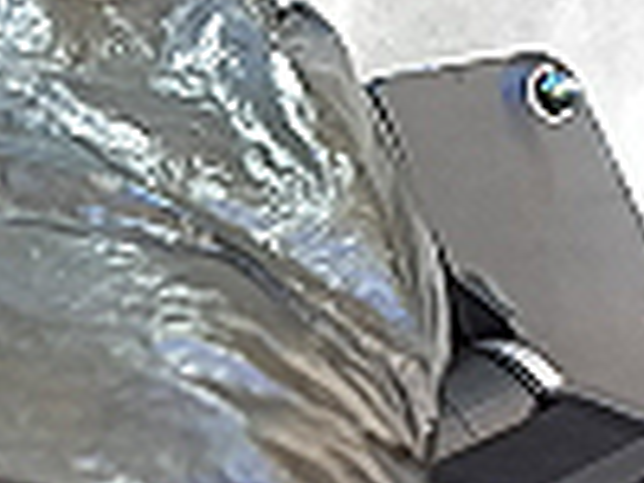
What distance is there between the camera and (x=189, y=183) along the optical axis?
152 mm

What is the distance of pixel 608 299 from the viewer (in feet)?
1.968

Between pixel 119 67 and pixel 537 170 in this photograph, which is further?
pixel 537 170

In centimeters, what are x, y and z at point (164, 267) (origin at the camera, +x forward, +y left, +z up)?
(13.8, 3.8, -0.6)

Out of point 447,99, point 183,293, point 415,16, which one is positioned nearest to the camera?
point 183,293

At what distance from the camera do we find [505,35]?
1.064 metres

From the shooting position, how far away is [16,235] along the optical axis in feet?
0.459

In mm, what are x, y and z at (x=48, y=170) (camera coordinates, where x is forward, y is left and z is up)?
(149, 73, 19)

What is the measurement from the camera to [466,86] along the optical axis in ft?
1.854

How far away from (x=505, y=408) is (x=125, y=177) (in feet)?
0.959

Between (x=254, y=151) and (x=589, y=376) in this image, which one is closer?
(x=254, y=151)

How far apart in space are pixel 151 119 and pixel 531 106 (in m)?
0.493

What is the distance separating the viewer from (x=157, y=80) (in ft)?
0.552

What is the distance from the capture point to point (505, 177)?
0.559m

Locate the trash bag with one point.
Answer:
(74, 241)

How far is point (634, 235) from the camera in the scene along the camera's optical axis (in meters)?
0.633

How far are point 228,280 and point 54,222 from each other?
1.90 inches

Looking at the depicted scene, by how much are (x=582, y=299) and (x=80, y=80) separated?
1.743 ft
